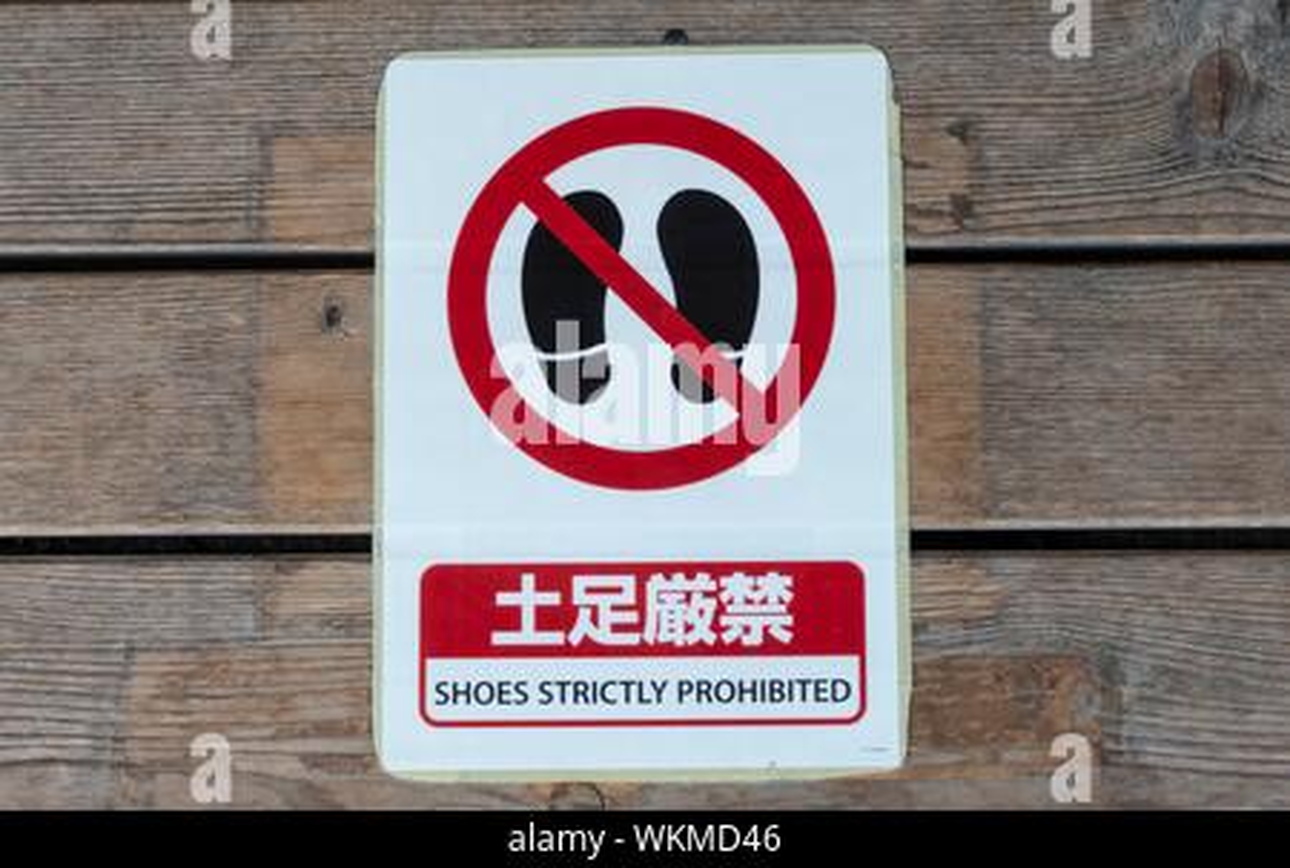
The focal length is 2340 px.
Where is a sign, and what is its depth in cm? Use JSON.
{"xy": [640, 416], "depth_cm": 96.5}
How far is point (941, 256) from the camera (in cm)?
97.3
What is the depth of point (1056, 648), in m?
0.963
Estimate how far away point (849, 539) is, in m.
0.963
